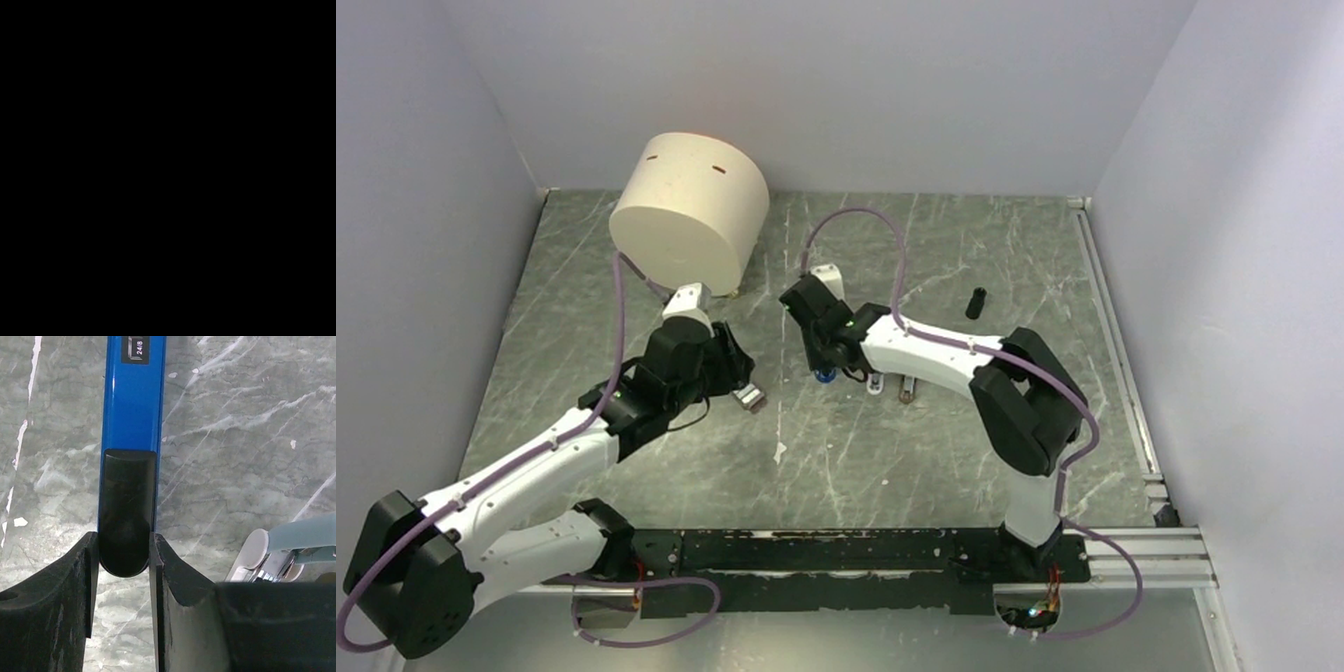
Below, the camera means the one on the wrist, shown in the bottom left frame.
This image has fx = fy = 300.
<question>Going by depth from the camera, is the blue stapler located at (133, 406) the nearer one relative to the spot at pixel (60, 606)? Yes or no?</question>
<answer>No.</answer>
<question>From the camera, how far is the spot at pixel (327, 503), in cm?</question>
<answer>20.6cm.</answer>
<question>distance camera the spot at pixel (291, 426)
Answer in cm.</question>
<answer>The depth is 19.2cm.</answer>
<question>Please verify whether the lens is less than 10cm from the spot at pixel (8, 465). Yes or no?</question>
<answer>No.</answer>
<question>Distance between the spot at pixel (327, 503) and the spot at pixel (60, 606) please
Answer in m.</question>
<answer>Straight line: 0.188m.</answer>
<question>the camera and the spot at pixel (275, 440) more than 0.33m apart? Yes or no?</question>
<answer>No.</answer>
